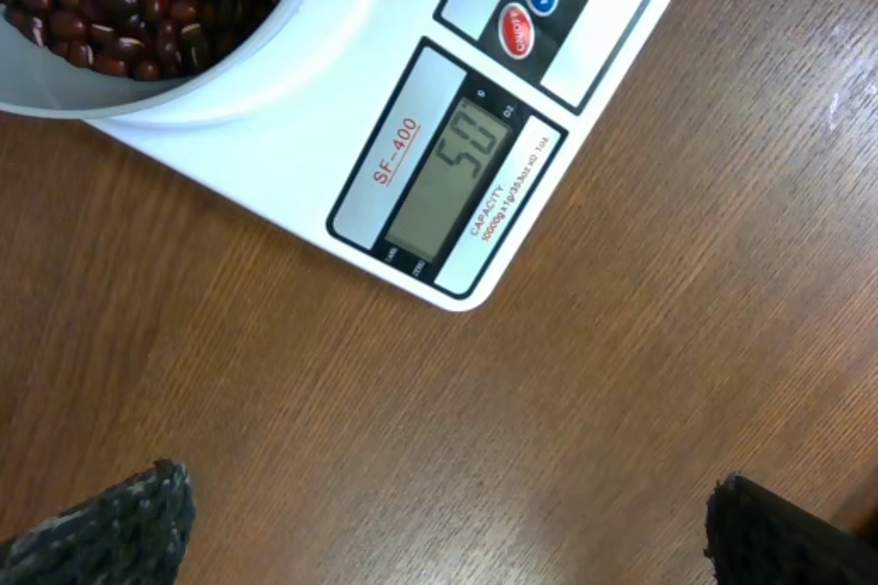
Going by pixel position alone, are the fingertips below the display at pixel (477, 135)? yes
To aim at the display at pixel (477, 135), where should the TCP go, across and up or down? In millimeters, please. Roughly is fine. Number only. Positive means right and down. [6, -43]
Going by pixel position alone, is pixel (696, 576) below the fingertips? yes
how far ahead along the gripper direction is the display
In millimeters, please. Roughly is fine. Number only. 114
